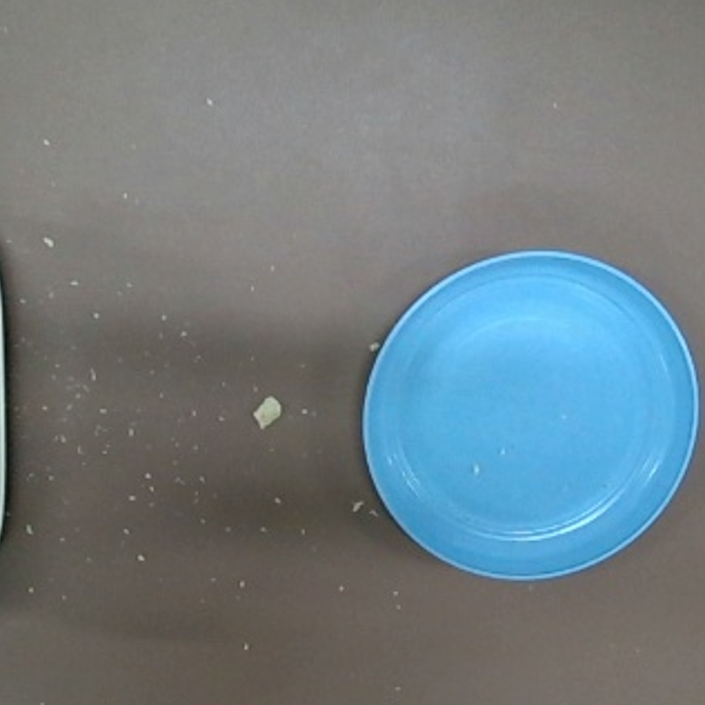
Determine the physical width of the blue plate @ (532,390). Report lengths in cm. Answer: 19.8 centimetres.
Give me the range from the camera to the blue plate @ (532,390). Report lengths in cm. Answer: 52.2 centimetres.
